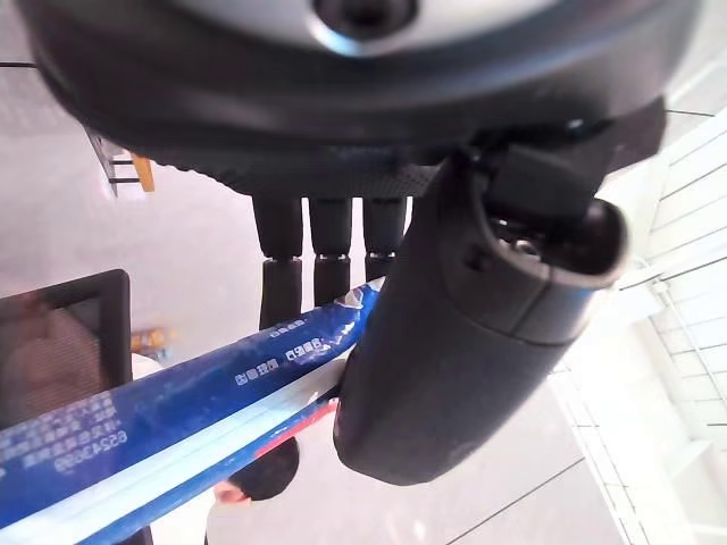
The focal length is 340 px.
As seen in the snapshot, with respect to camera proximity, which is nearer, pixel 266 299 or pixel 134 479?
pixel 134 479

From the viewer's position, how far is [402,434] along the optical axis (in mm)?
72

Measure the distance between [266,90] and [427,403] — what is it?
5.8cm

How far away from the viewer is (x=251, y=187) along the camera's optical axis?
0.093 meters

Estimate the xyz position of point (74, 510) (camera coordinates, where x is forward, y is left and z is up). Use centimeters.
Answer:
(6.1, 5.3, -4.1)

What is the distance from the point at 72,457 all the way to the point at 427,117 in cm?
8.8

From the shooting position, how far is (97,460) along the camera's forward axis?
66 millimetres

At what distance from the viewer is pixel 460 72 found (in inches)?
1.64

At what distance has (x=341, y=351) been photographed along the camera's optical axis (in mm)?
102

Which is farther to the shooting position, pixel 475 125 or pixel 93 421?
pixel 93 421

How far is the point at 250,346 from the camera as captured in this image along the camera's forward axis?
0.308 ft

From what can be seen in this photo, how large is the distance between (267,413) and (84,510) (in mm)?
37

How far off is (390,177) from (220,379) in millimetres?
68

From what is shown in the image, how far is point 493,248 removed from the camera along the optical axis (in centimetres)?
4.7

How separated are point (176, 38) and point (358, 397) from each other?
0.228 feet

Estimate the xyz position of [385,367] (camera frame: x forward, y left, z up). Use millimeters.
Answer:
(67, -4, -17)

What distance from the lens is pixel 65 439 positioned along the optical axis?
6.6 cm

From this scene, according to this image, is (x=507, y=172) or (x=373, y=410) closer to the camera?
(x=507, y=172)

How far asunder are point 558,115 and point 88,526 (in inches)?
4.00

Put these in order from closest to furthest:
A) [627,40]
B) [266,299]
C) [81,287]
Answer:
1. [627,40]
2. [266,299]
3. [81,287]

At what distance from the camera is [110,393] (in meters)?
0.076

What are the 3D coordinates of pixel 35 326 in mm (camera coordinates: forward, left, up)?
(412, 399, -54)

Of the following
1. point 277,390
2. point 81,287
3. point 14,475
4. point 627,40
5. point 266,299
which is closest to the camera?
point 627,40
